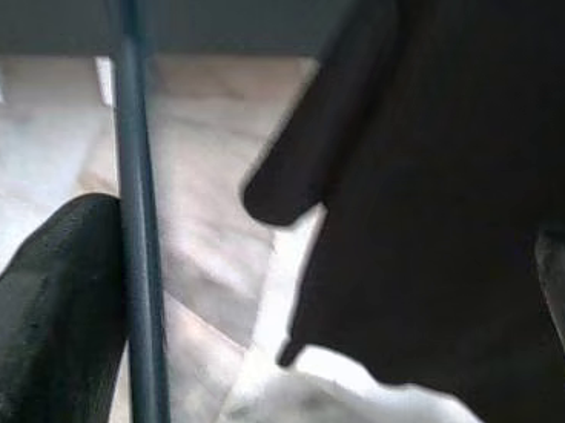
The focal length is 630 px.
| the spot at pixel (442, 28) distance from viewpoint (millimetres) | 292 |
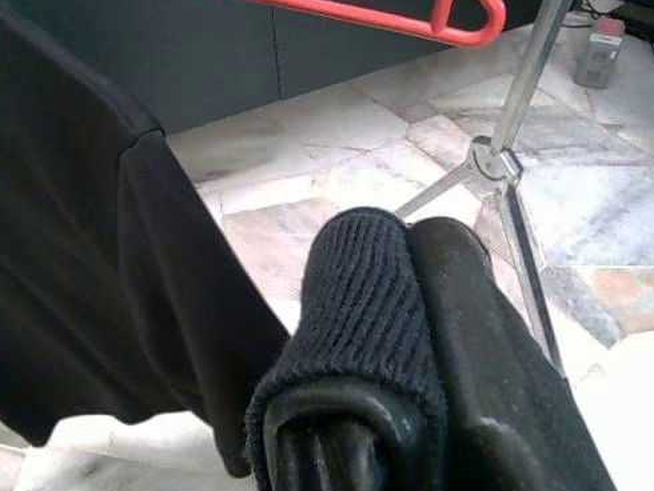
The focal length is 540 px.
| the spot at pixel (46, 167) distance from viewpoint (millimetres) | 241 |
